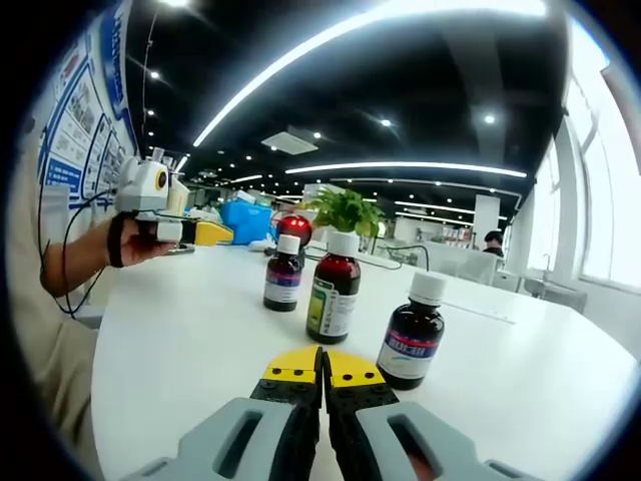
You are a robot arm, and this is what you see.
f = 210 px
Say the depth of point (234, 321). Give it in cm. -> It's roughly 21.6 cm from the lens.
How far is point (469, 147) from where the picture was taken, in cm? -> Its depth is about 279.4 cm.
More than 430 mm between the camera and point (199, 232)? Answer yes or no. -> No.
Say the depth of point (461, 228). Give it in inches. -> That's 176.8 in.
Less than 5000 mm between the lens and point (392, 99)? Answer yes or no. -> Yes.
